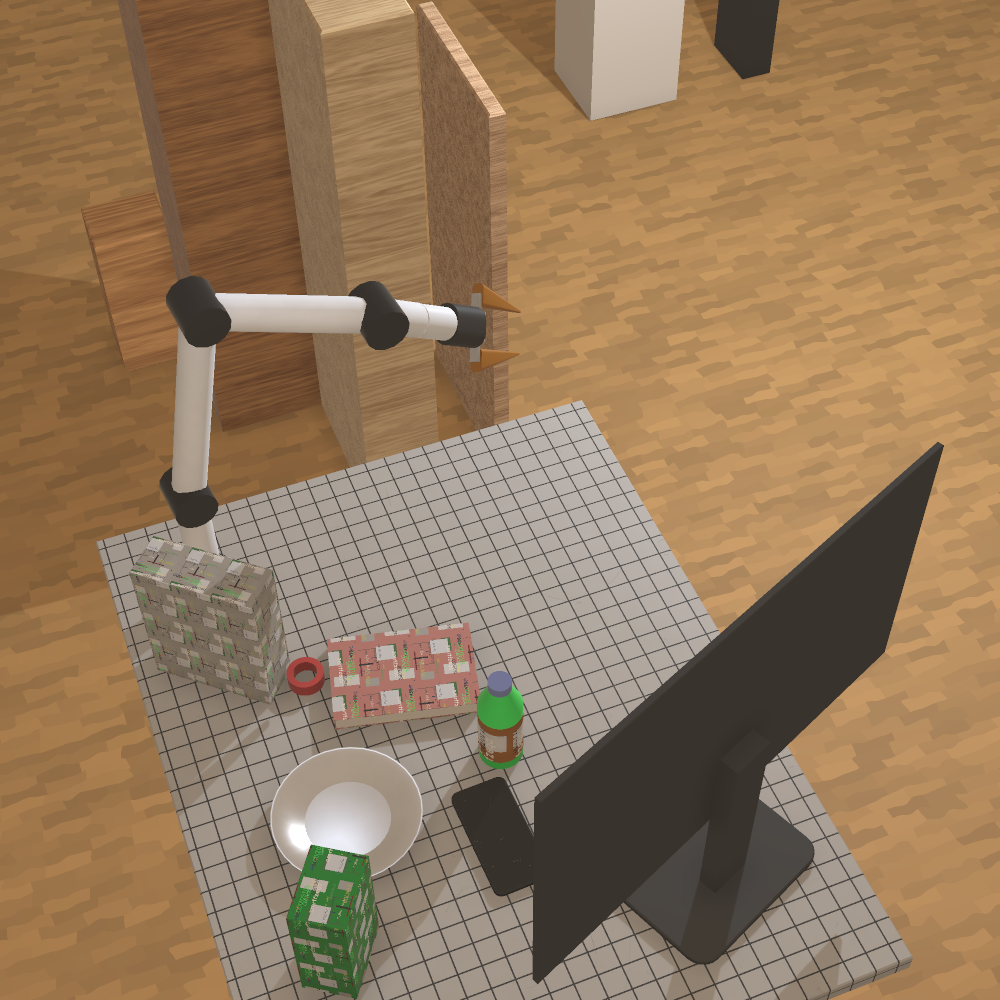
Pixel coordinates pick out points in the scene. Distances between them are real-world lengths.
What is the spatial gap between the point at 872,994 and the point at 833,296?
175.9cm

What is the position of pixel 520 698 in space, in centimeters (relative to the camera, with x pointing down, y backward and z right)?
(24.3, -200.4, 2.5)

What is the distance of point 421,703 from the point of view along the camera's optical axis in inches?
83.09

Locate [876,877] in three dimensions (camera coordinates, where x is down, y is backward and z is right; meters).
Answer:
(0.674, -2.920, 0.672)

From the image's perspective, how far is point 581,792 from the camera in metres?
1.504

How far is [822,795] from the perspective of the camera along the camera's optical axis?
3030mm

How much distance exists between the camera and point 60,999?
2.786 m

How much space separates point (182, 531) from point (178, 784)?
12.95 inches

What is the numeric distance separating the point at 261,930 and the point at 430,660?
0.418 m

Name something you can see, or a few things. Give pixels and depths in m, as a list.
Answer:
- box (333, 921): 1.749 m
- book (402, 675): 2.139 m

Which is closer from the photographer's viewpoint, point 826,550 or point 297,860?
point 826,550

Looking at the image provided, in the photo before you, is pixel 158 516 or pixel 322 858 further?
pixel 158 516

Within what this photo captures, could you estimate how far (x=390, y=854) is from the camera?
1.976 m

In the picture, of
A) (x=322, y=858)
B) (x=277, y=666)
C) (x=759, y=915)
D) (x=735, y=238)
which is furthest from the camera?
(x=735, y=238)

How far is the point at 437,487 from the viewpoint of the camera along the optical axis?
7.812ft

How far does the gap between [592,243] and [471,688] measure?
213.8 cm

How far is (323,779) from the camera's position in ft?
6.736

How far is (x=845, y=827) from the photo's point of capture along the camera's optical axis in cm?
298.6
